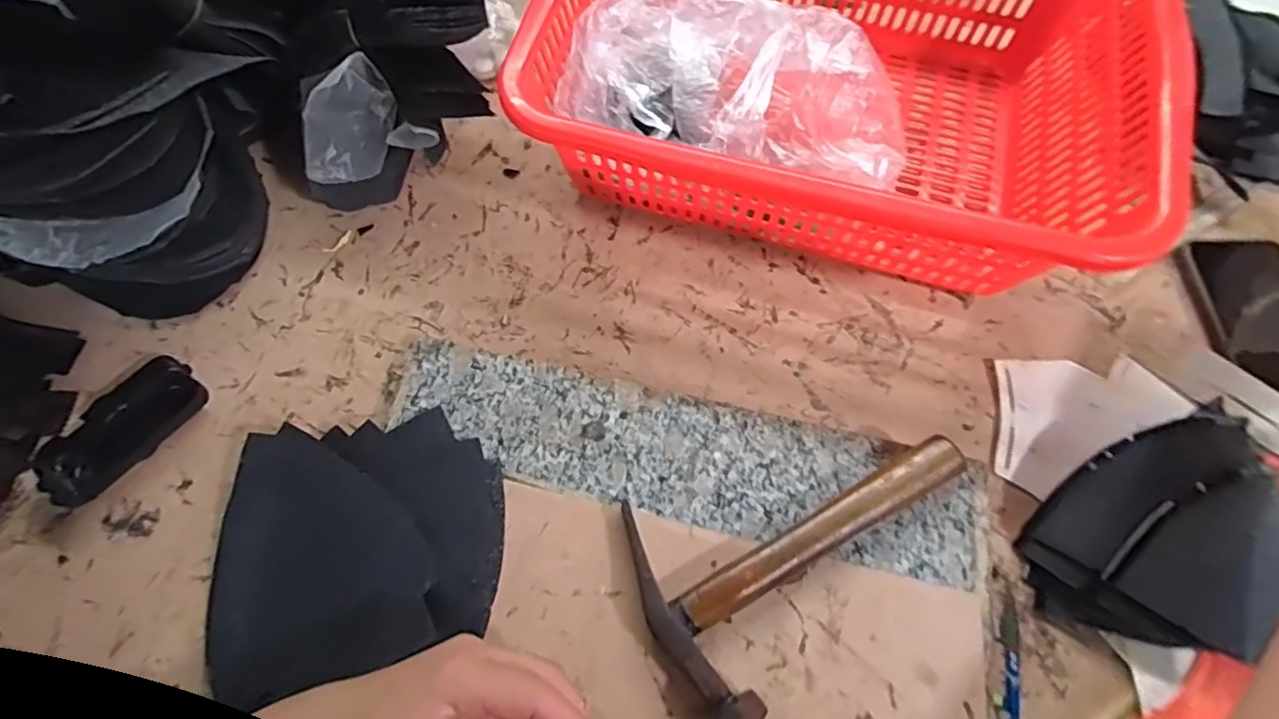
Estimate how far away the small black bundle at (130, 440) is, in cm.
46.8
